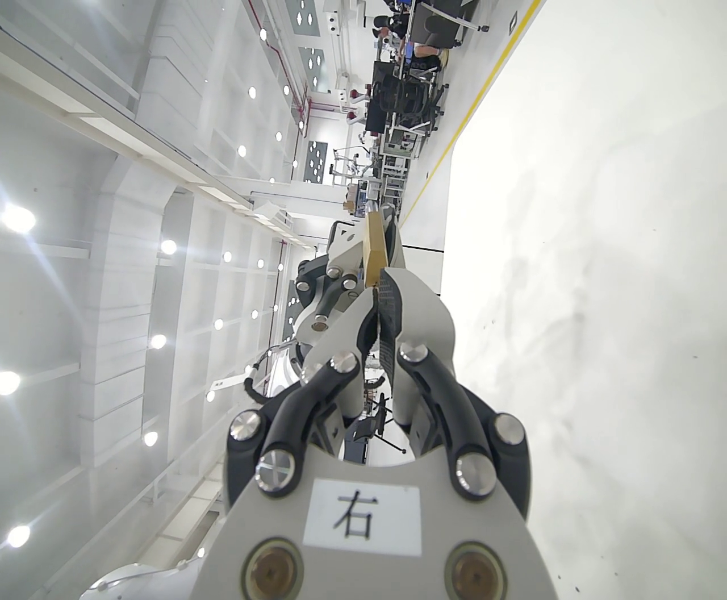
Let me check the distance from point (316, 94) to point (570, 536). Measure in centimetres. Digits only. Answer: 746
I want to know how far point (570, 536) is from the camera. Measure in centimetres. Digits only. Answer: 17
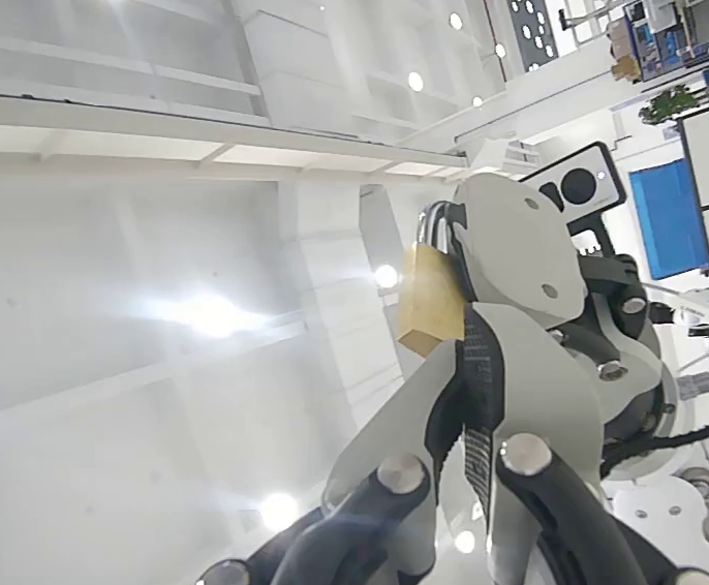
Let me check the distance from point (664, 97) to point (101, 234). Measure in centimetres. Digits only. Answer: 520
I want to know how far point (301, 440) is from the camera. Measure in centimetres. Digits only. Answer: 386
